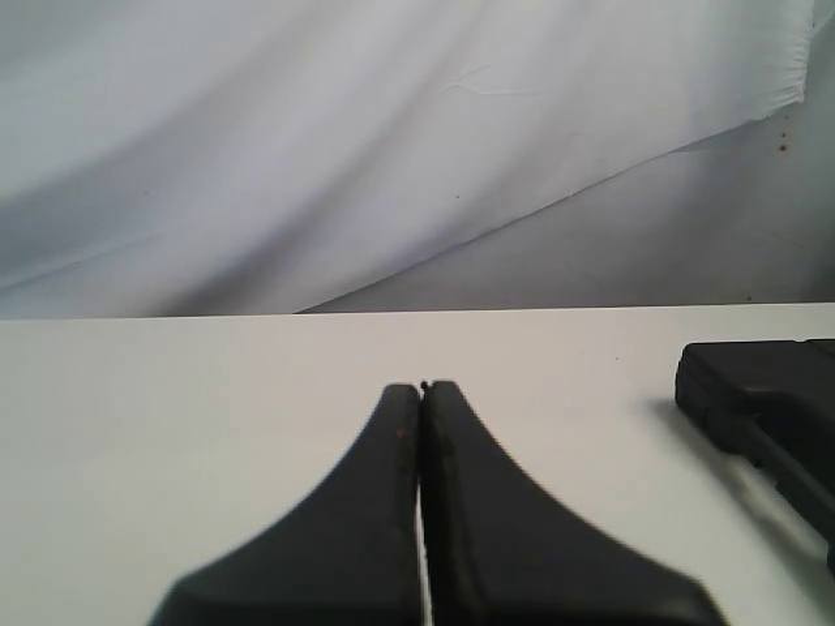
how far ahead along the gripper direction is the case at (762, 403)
roughly 0.307 m
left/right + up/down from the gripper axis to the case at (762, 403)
0.248 m right / 0.173 m down
